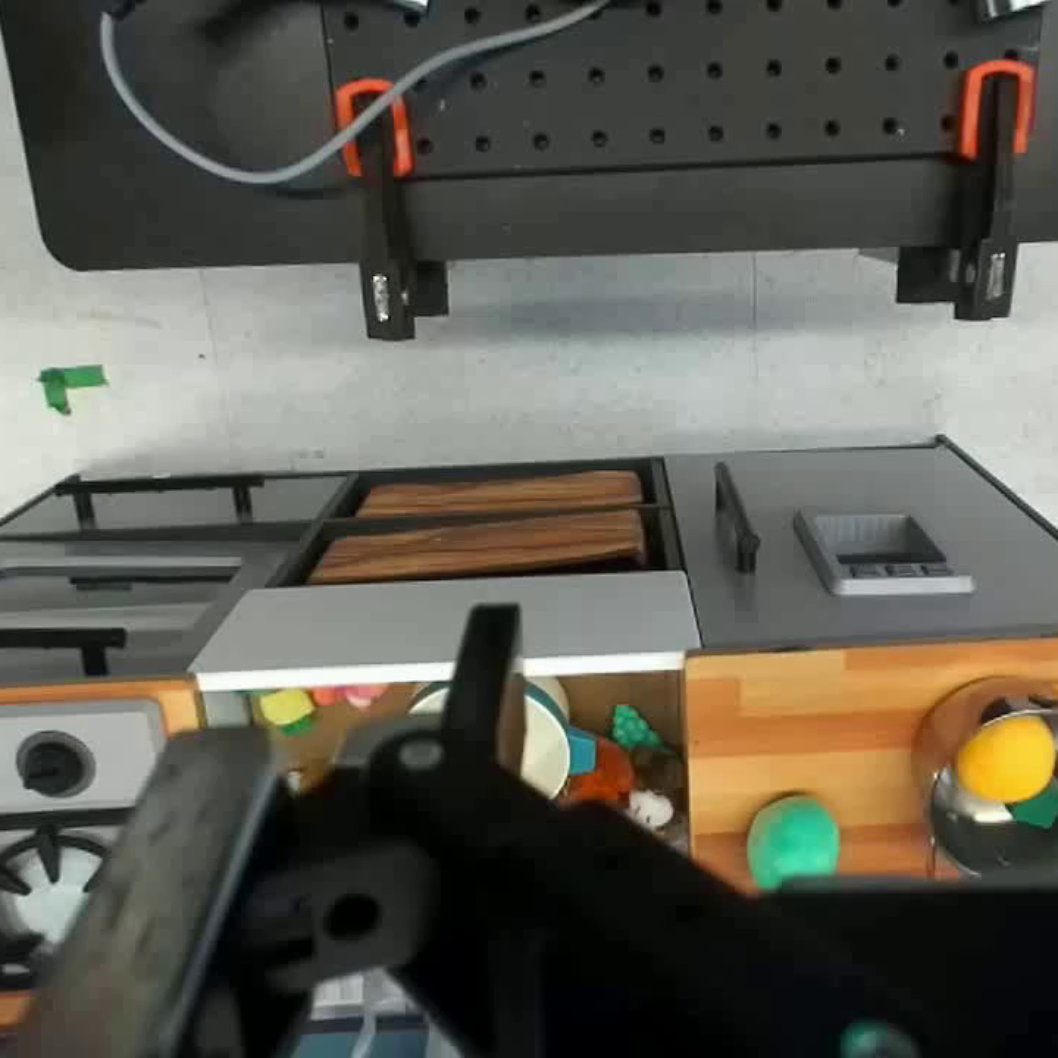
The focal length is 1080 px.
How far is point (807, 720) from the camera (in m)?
0.726
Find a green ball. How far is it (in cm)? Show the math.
Position in the image: (792, 847)
Opposite edges: (747, 851), (838, 827)
Size in pixels = √((838 - 747)² + (851 - 827)²) = 94 px
True size ≈ 6.4 cm
Distance = focal length · true size / size in pixels = 1080 · 6.4 / 94 = 73.5 cm
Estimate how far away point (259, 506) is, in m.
1.171
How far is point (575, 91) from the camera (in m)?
0.538
